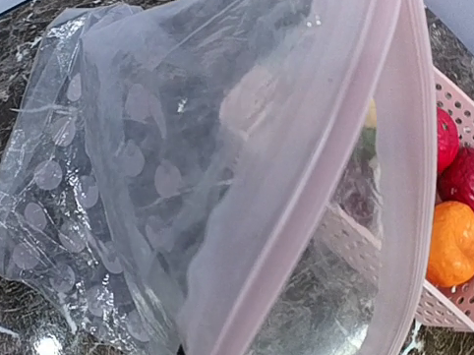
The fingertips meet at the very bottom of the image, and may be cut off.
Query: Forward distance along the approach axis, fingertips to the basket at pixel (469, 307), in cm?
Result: 8.0 centimetres
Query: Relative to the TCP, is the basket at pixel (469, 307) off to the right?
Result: yes
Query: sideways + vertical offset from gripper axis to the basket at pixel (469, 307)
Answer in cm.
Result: right by 24.1 centimetres and down by 11.5 centimetres
